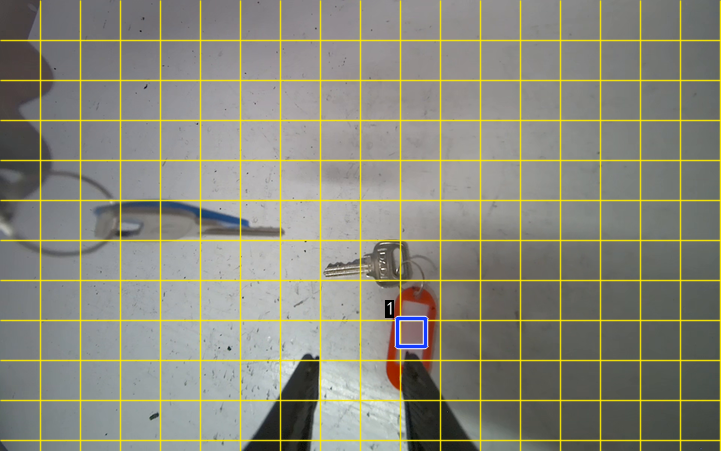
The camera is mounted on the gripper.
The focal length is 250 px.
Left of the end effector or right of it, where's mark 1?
Right.
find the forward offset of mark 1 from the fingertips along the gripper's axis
0.03m.
